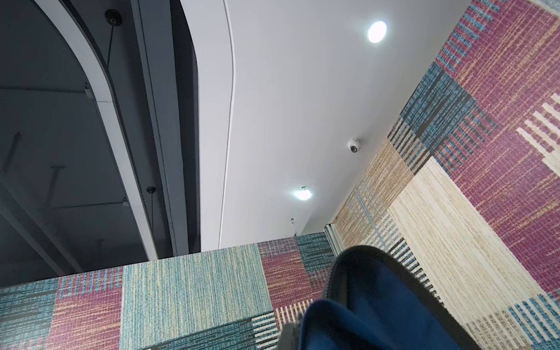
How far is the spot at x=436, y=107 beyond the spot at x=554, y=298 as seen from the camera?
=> 16.8 cm
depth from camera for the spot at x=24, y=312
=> 67.2 cm
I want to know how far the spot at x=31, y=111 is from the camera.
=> 240.6 cm
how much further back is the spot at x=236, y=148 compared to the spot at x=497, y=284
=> 169.2 cm
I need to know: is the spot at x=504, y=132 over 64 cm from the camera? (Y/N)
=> N
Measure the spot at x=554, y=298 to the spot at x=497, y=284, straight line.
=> 8.2 cm
